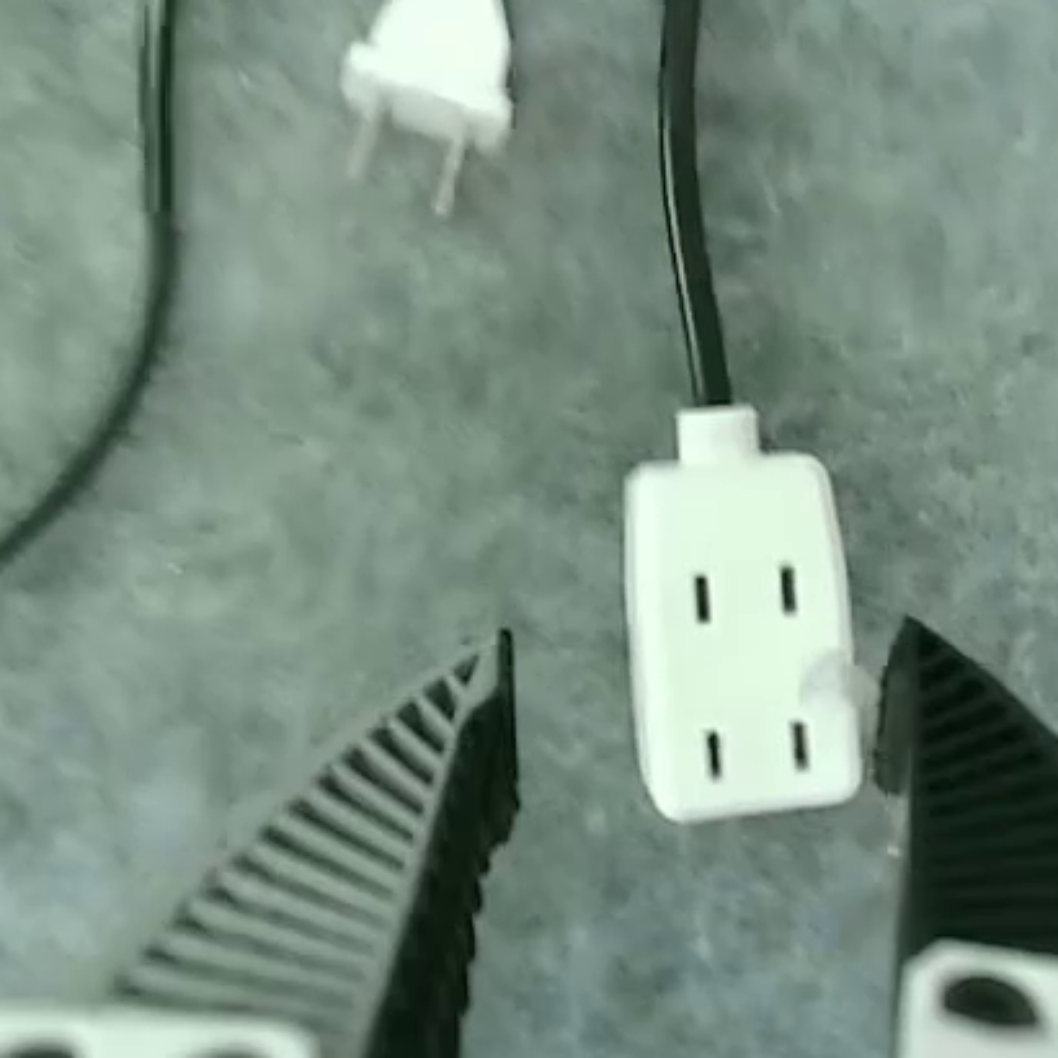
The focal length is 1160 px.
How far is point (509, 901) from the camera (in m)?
0.174
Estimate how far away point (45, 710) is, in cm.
16.6
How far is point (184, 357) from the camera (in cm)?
16.9
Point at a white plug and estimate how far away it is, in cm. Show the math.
Position in the image: (739, 607)
Endpoints: (720, 409), (755, 813)
Size in the image = √((755 − 720)² + (813 − 409)²) = 406 px
Actual size ≈ 5.6 cm
Distance = focal length × actual size / size in the image = 1160 × 5.6 / 406 = 16.0 cm
